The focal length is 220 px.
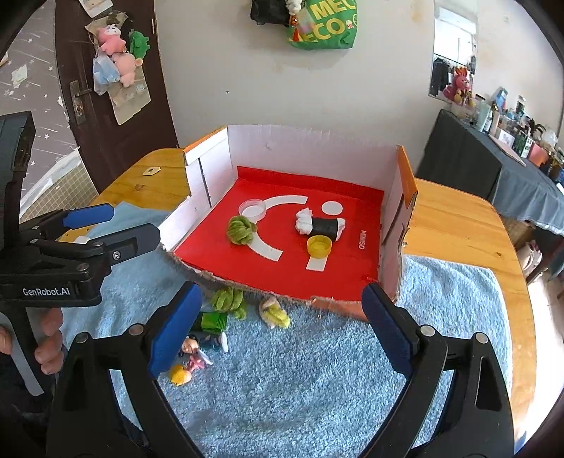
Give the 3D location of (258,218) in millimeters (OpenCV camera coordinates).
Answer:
(-31, -9, 312)

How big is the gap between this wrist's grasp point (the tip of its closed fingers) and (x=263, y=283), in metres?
0.112

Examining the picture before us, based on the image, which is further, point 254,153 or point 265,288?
point 254,153

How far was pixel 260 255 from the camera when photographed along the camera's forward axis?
26.7 centimetres

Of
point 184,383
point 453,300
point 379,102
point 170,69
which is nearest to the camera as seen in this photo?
point 184,383

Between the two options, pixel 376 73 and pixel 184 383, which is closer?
pixel 184 383

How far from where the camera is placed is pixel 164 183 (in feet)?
1.413

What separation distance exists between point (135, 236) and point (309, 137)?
0.273 metres

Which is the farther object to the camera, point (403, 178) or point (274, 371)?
point (403, 178)

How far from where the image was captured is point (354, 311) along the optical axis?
0.183 m

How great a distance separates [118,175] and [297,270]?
4.567ft

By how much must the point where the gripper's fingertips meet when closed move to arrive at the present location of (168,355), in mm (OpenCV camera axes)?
(-45, 14, -64)

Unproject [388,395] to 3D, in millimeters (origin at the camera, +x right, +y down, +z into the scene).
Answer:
(103, 161, 139)

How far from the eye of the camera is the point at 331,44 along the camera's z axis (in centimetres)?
76.2

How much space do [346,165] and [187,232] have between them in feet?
0.852

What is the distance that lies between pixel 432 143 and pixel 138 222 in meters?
1.409

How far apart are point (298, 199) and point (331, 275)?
15.0 centimetres

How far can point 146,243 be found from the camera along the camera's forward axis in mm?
125

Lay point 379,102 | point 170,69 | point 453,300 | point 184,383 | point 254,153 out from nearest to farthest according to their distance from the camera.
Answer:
point 184,383
point 453,300
point 254,153
point 379,102
point 170,69

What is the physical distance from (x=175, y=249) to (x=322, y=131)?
270 mm

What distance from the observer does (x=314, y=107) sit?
1.141m

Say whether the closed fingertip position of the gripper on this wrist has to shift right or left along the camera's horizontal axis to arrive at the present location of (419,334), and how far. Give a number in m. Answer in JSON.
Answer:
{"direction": "right", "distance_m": 0.053}

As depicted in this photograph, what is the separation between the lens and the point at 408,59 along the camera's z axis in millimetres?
758

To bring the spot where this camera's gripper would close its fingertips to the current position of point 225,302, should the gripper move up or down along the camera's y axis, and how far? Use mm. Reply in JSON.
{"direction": "down", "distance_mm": 41}

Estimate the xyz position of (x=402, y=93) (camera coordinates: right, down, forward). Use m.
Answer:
(0.683, -0.736, 0.916)

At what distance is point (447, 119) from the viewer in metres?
0.794

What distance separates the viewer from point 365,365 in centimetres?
16.7
